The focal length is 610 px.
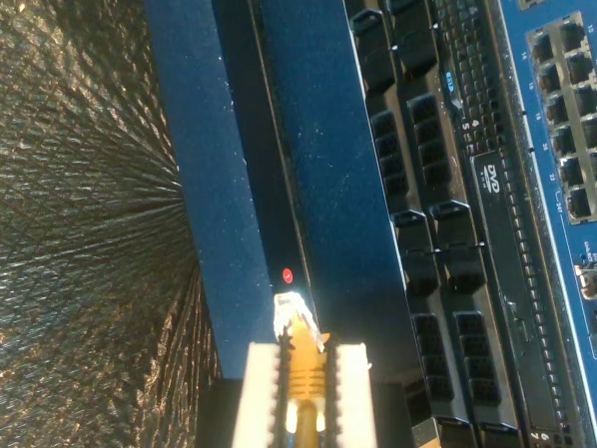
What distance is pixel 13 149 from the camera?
1.044 feet

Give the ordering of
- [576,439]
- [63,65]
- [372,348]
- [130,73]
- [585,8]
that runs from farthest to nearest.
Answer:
[372,348] > [130,73] > [63,65] > [576,439] > [585,8]

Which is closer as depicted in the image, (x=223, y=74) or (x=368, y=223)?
(x=223, y=74)

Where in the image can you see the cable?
(305, 385)

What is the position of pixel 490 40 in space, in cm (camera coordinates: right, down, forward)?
(8.9, -8.5, 28.2)

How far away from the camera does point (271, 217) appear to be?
0.44 meters

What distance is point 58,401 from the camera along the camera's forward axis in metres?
0.31

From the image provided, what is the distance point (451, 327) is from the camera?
0.31 meters

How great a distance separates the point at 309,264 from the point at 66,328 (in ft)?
0.56

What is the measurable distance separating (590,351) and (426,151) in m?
0.12

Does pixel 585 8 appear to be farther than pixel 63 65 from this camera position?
No

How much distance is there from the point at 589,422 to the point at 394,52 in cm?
20.4

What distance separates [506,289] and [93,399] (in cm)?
21.6

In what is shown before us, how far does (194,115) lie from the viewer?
0.43m

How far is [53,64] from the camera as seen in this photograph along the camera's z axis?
335mm

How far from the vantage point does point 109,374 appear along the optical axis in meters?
0.33

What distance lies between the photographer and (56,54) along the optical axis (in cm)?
33.7

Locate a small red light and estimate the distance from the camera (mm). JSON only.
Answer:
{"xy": [289, 276], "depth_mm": 436}

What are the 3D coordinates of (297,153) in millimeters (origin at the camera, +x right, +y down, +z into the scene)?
(-1, -57, 489)
